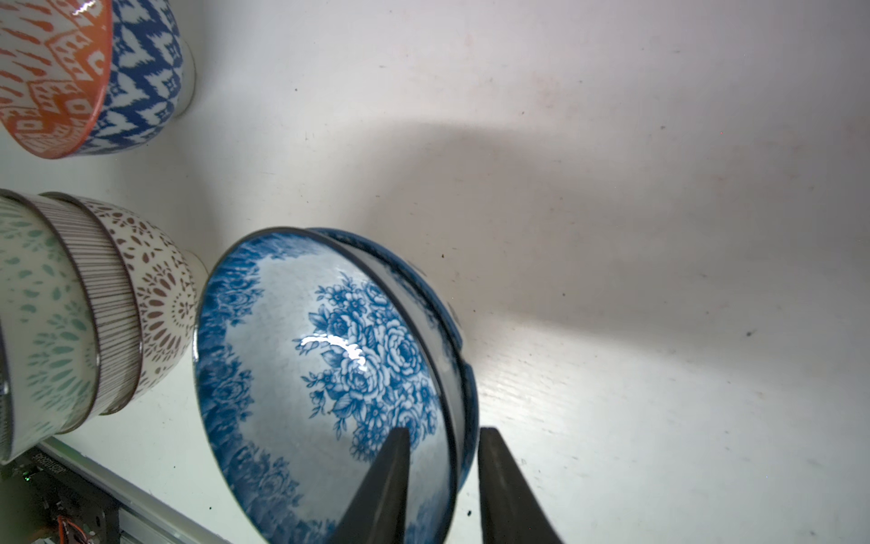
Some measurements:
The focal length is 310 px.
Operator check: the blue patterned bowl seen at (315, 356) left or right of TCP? left
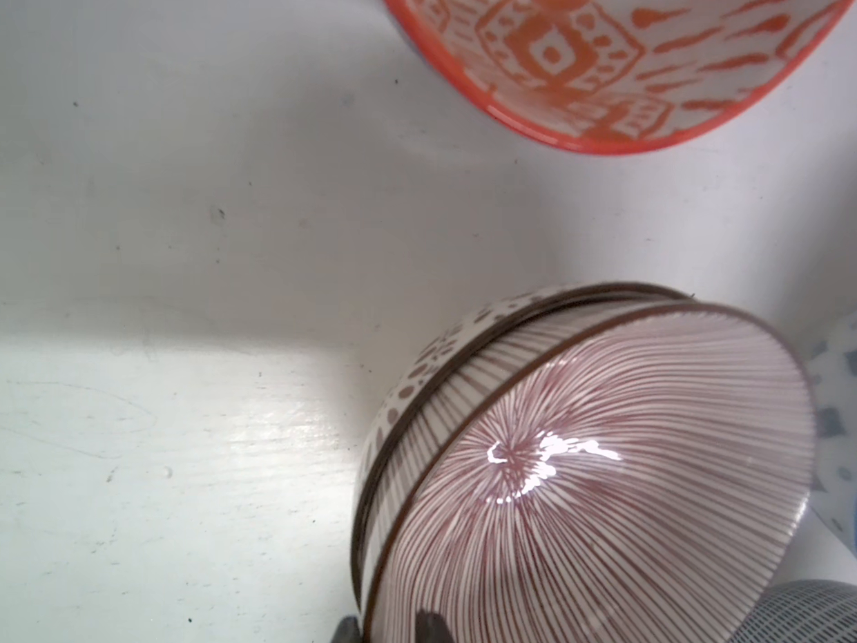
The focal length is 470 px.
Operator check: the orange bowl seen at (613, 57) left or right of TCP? right
